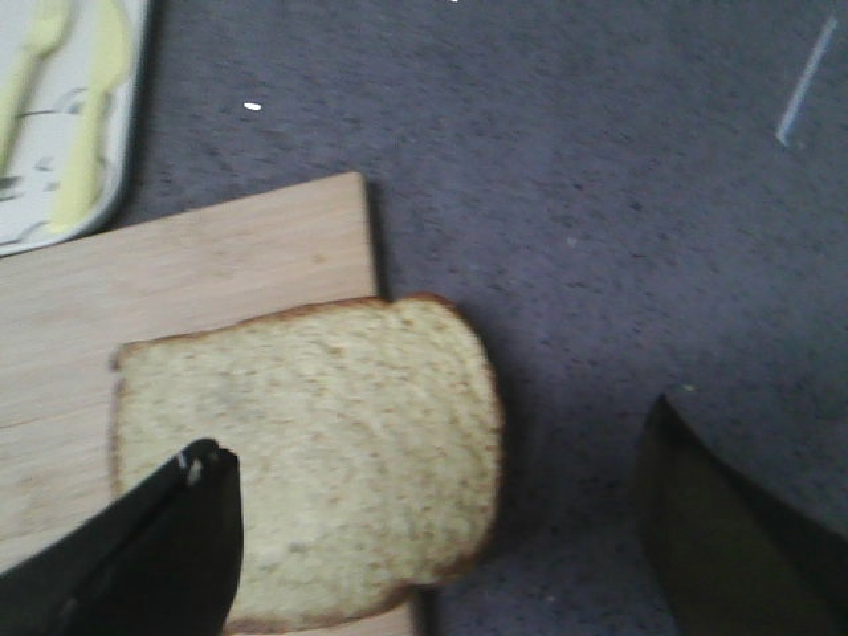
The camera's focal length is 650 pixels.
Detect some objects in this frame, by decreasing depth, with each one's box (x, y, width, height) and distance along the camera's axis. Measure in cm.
1. white tray: [0, 0, 152, 256]; 34.9 cm
2. yellow plastic knife: [48, 0, 84, 233]; 33.3 cm
3. wooden cutting board: [0, 174, 415, 462]; 29.6 cm
4. bread slice: [113, 295, 389, 338]; 23.4 cm

